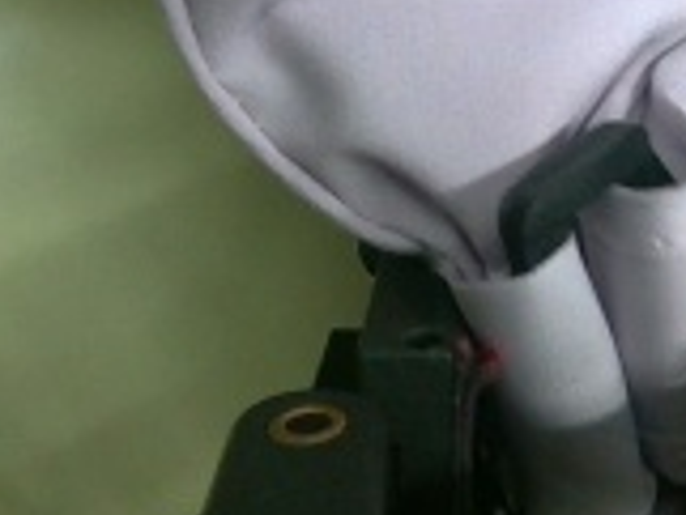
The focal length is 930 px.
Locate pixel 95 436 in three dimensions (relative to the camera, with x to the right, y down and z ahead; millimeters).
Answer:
(-36, 27, 145)

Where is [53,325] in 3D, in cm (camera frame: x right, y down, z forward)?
(-4.2, 1.0, 14.5)

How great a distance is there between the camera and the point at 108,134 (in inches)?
5.89

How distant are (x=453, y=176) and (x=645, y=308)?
0.02m

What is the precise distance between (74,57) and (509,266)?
9.5 cm

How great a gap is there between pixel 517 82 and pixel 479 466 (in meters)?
0.04

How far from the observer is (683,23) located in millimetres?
83

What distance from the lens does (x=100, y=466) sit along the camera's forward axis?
0.14m

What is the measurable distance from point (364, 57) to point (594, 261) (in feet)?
0.09

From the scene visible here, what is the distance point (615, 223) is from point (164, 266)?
0.09 meters

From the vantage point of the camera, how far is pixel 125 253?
5.83 inches

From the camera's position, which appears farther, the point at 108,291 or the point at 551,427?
the point at 108,291

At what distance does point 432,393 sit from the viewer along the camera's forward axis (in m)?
0.08

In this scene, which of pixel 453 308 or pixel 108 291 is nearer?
pixel 453 308

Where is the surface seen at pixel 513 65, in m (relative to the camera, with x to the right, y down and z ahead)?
(0.014, -0.016, 0.076)

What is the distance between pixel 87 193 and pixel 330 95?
8.1 centimetres

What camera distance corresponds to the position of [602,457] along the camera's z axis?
82mm

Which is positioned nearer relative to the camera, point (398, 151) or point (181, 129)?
point (398, 151)

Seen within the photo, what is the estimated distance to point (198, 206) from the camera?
0.495 ft

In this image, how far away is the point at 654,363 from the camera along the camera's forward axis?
79 millimetres

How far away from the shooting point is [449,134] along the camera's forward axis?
76mm
